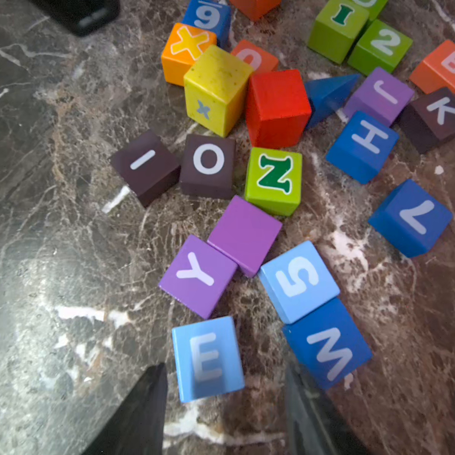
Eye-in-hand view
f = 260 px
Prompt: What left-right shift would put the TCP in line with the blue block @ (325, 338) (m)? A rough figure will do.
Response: Roughly 0.05 m to the right.

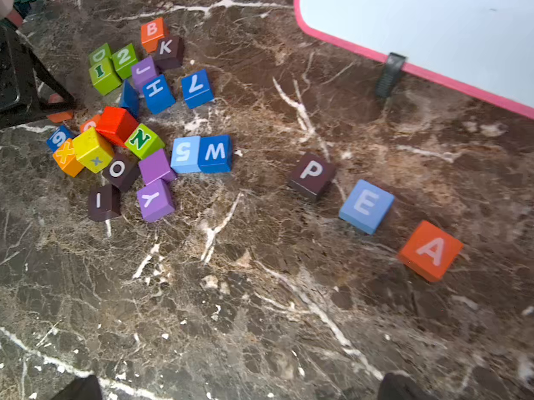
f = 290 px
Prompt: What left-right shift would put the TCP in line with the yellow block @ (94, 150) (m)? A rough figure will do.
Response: Roughly 0.15 m to the left.

